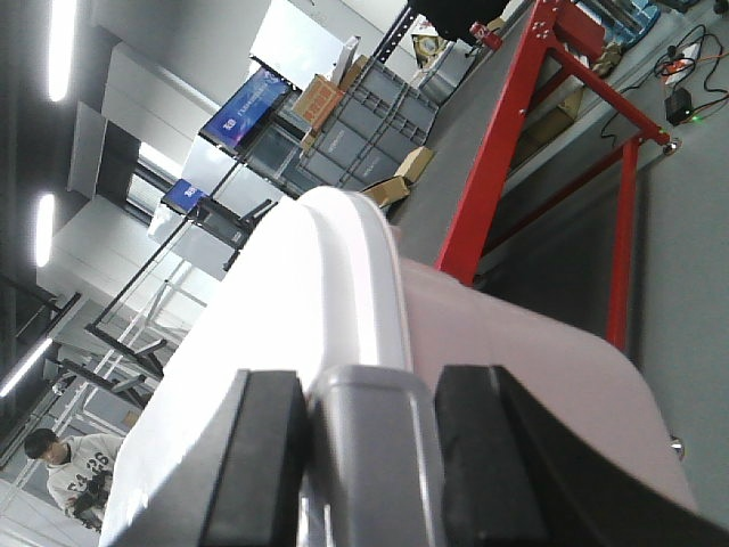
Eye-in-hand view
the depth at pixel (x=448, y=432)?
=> Its depth is about 3.6 inches.
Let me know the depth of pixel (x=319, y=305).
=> About 6.4 inches from the camera.
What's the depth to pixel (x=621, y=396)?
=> Pixel (x=621, y=396) sits about 9.5 inches away.
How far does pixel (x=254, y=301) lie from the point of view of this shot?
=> 9.2 inches or so.
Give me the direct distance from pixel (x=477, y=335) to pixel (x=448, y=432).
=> It's about 4.2 inches.
